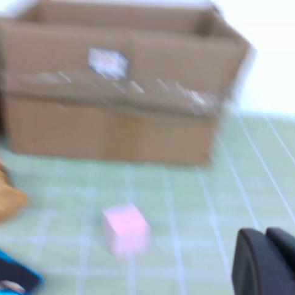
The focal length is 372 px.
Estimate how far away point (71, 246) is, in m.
0.39
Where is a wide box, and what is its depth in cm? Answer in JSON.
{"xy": [115, 123], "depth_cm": 48.8}
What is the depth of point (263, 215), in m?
0.46
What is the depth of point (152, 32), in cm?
59.2
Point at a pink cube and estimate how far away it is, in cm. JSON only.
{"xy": [126, 229], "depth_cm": 37.1}
